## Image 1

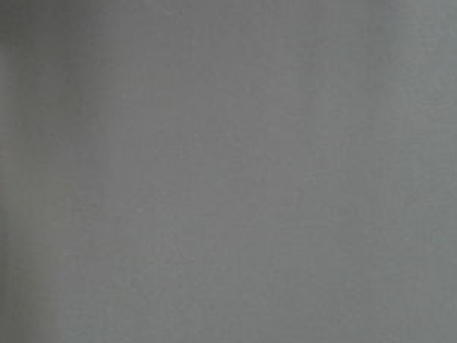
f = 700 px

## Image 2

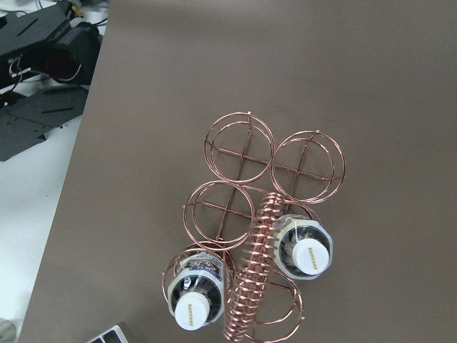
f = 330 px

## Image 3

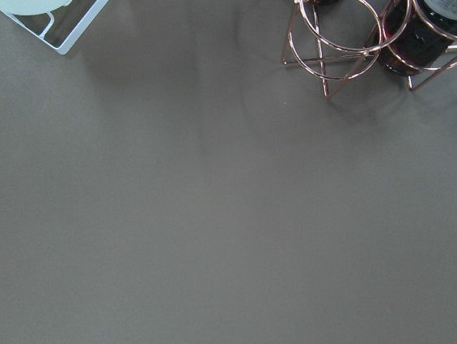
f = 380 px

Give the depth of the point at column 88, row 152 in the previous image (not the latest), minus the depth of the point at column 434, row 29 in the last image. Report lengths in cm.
25 cm

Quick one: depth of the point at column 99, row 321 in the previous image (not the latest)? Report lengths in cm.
around 52 cm

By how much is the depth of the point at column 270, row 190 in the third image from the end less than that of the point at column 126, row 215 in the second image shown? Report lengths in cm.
22 cm

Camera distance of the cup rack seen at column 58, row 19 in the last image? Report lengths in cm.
around 40 cm

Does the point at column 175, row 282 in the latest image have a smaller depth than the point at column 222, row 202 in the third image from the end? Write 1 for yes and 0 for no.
0

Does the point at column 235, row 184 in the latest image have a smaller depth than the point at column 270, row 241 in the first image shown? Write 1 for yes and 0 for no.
0

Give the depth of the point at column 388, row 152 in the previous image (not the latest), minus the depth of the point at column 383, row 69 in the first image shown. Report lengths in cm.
20 cm

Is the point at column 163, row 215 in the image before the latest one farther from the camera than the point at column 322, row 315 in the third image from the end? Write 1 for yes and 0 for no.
1

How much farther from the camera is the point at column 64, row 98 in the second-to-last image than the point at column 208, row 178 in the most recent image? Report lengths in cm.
14 cm

